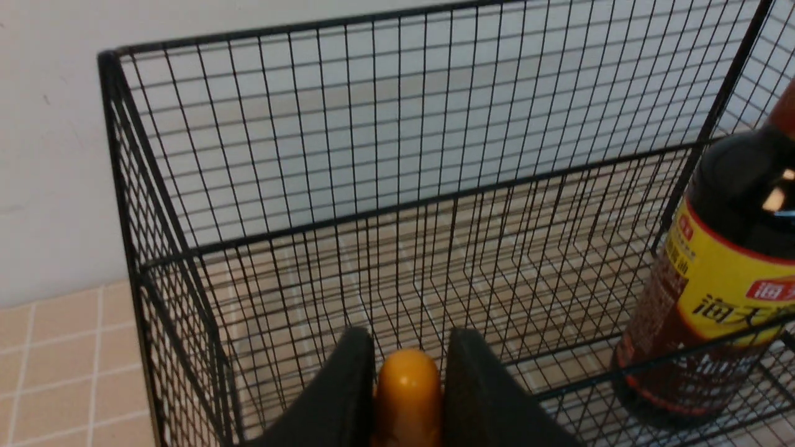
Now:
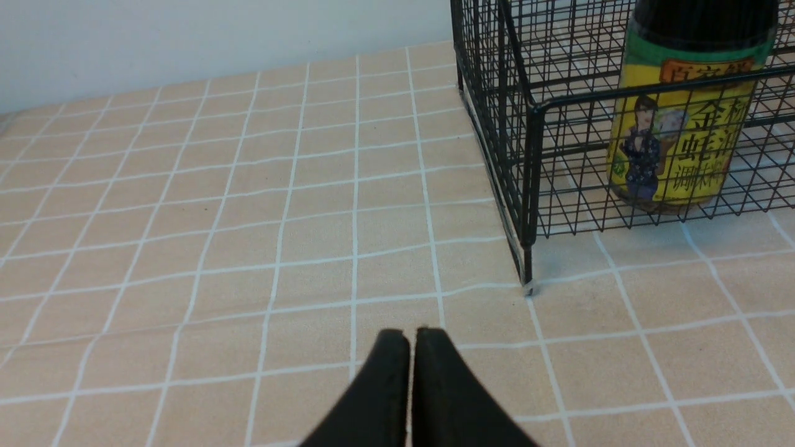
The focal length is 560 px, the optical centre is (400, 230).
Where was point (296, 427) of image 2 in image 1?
out of view
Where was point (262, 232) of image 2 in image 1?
out of view
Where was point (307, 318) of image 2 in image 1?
out of view
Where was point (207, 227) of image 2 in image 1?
out of view
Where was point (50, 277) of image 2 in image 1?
out of view
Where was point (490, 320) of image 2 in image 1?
out of view
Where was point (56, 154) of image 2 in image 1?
out of view
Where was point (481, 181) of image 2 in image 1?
out of view
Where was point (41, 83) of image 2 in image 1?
out of view
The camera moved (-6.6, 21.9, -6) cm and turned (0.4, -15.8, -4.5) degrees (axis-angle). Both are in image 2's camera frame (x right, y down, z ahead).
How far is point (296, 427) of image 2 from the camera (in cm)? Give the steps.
Match in image 1: out of view, so can't triangulate
Estimated depth ≈ 25.6 cm
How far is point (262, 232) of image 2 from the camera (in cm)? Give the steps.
Match in image 1: out of view, so can't triangulate
Estimated depth ≈ 36.7 cm
